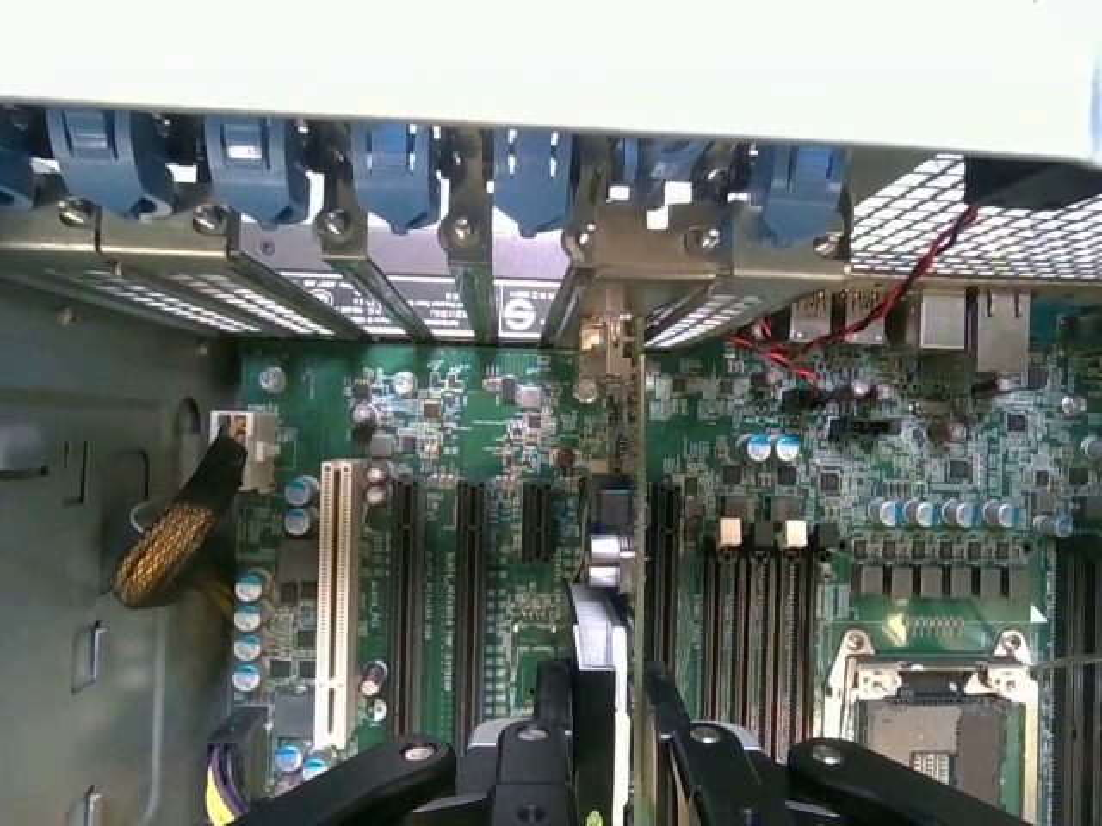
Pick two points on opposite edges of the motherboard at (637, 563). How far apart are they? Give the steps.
Actual size ≈ 27.4 cm
Opposite edges: (236, 548), (1054, 579)
Apparent size = √((1054 − 236)² + (579 − 548)²) = 819 px
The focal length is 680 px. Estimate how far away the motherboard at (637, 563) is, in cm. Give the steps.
Distance from the camera = focal length × actual size / apparent size = 680 × 27.4 / 819 = 22.7 cm
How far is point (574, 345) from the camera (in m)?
0.210
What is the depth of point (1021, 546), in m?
0.231
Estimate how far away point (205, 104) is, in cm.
6.7
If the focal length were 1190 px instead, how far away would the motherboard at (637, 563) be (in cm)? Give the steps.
Distance from the camera = focal length × actual size / apparent size = 1190 × 27.4 / 819 = 39.8 cm
